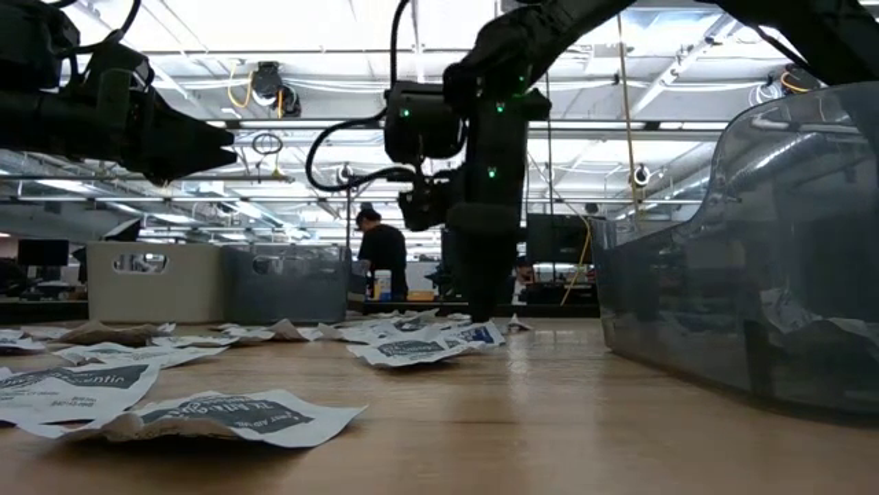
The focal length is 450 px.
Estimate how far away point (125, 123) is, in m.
0.354
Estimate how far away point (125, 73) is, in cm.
35.7
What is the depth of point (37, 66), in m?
0.405
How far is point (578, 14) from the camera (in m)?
0.413
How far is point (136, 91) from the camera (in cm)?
38.3
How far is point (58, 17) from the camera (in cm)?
41.4
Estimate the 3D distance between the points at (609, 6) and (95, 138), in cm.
48.8
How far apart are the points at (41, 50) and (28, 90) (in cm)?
4.0
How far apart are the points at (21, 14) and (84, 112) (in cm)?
9.6
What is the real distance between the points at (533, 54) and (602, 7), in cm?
8.4
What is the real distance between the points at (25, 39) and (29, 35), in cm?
0.5
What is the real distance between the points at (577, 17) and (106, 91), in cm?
40.3
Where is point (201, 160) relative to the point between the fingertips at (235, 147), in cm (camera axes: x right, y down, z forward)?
-4.6, 0.9, 1.8
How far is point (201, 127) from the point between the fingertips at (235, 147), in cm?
5.0
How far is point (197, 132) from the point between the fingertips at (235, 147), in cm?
5.3
